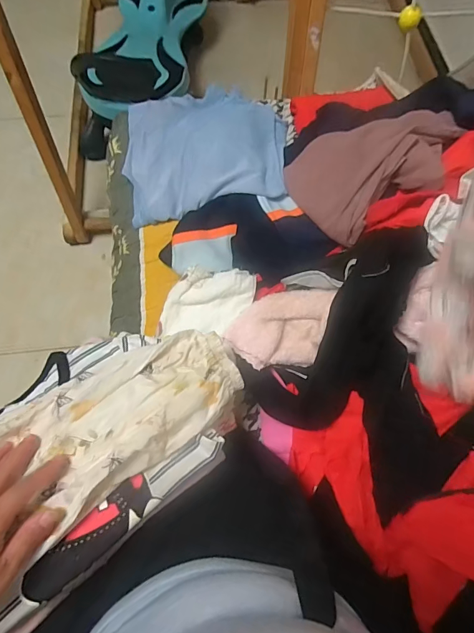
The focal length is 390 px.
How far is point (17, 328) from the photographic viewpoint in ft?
3.383

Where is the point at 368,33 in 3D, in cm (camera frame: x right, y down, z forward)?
(38.8, -83.5, 116.1)

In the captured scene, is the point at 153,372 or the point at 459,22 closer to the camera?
the point at 153,372

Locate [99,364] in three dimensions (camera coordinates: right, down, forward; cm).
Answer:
(-16.3, 5.6, 46.5)

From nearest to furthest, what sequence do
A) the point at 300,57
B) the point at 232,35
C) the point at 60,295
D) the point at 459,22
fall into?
1. the point at 300,57
2. the point at 60,295
3. the point at 459,22
4. the point at 232,35

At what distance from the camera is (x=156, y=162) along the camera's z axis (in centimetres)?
65.4

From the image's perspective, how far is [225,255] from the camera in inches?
23.05

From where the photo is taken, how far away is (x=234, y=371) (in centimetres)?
46.4

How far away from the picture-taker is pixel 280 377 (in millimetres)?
565

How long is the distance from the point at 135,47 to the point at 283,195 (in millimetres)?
858

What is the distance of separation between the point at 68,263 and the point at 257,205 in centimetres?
71.5

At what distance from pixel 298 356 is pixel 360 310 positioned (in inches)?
4.24

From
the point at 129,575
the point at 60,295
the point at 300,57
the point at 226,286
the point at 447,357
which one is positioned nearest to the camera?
the point at 129,575

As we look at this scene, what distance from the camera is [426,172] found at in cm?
53.6

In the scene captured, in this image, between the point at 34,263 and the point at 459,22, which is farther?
the point at 459,22

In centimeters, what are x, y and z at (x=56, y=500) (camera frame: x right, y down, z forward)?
(-17.1, 17.5, 37.3)

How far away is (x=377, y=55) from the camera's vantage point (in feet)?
3.945

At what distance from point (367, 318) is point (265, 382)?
16.9 cm

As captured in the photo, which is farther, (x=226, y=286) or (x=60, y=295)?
(x=60, y=295)

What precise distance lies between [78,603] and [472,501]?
1.351 feet

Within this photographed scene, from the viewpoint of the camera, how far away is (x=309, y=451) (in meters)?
0.522

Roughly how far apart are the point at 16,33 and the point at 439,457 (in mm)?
1556

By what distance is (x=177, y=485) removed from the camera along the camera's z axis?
1.318ft
